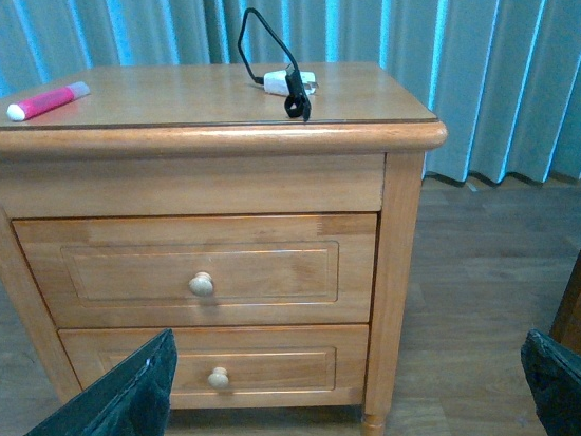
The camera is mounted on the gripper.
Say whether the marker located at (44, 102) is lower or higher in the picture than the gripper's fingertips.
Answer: Higher.
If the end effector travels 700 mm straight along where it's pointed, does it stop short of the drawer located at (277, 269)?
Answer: No.
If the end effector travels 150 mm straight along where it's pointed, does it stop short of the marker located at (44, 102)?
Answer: Yes.
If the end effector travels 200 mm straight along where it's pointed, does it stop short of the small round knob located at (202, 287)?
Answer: Yes.
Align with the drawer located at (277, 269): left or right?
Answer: left
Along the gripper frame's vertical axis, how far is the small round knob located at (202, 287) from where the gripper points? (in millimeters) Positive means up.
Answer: -188
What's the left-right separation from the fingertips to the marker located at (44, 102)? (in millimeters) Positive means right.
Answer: -266
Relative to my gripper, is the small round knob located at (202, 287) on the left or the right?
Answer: left
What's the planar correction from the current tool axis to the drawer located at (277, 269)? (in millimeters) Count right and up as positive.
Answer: -41, -179
